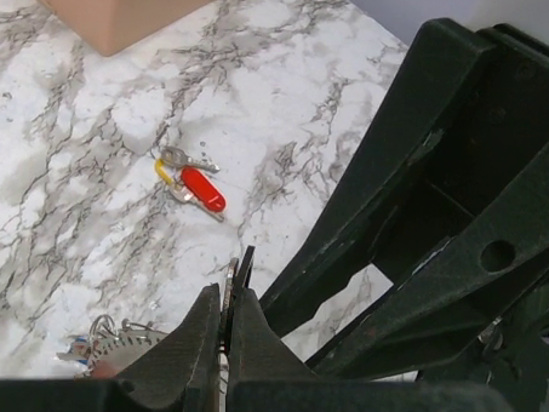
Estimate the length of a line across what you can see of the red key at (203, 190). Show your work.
Real size: about 5.0 cm
Endpoints: (183, 168), (222, 210)
Apparent size = sqrt((222 - 183)^2 + (210 - 168)^2) = 57 px
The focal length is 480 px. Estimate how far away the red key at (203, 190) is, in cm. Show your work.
Distance = focal length * real size / apparent size = 480 * 5.0 / 57 = 42.1 cm
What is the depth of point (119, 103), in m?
0.425
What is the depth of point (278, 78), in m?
0.522
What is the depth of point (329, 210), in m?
0.156
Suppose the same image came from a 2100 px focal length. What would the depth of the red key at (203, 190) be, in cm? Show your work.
Distance = focal length * real size / apparent size = 2100 * 5.0 / 57 = 184.2 cm
